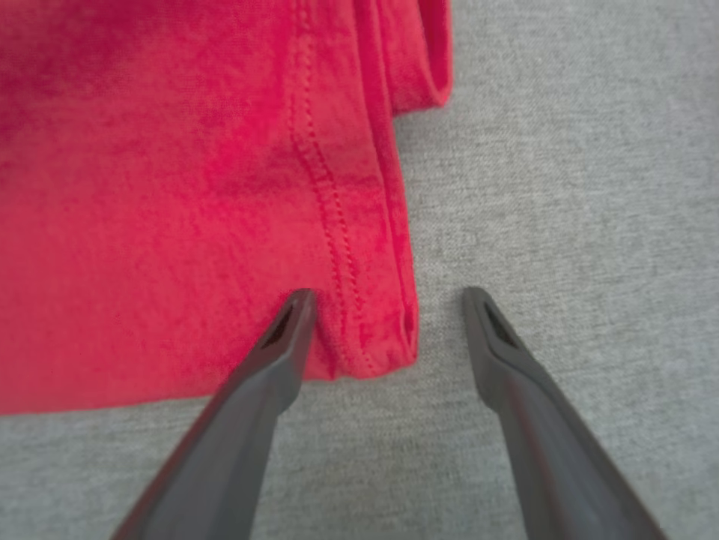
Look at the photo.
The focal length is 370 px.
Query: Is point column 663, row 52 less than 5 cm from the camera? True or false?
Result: false
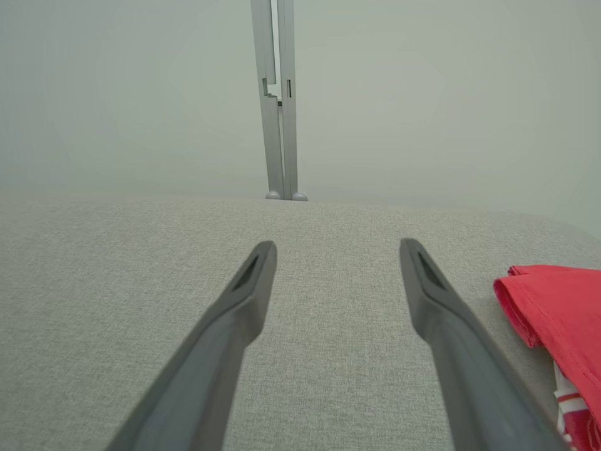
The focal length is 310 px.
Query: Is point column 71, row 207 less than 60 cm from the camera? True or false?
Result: true
